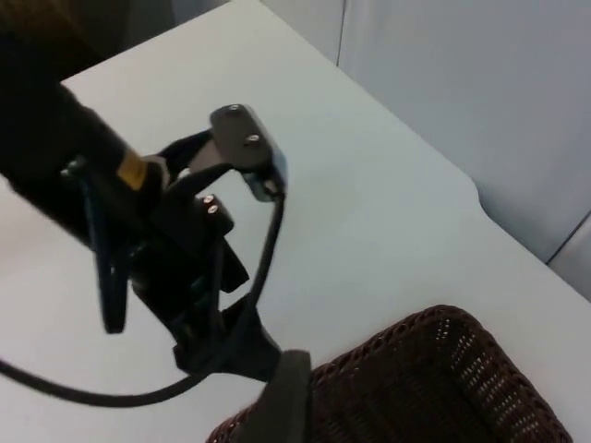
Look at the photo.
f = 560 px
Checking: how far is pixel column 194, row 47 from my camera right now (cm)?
85.0 centimetres
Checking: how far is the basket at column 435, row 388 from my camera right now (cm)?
58.4 centimetres
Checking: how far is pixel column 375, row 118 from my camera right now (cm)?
78.9 centimetres
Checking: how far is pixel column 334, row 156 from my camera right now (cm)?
75.2 centimetres
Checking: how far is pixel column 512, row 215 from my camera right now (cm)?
71.6 centimetres
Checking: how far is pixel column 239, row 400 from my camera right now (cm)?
58.1 centimetres
